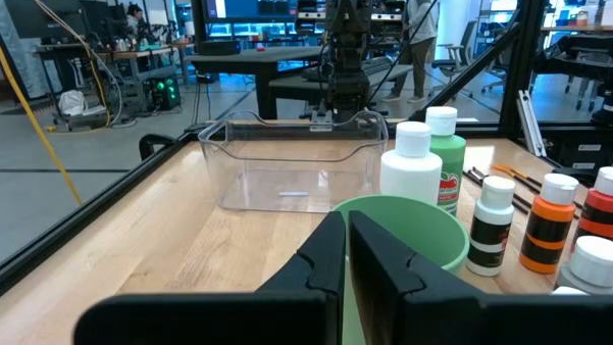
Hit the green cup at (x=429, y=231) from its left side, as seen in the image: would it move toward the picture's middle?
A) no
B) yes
A) no
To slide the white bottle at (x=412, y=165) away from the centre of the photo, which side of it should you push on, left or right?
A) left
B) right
A) left
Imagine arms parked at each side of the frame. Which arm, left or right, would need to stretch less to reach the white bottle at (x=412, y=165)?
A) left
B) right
B) right
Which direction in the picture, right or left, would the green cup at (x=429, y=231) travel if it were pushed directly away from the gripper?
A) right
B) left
A) right
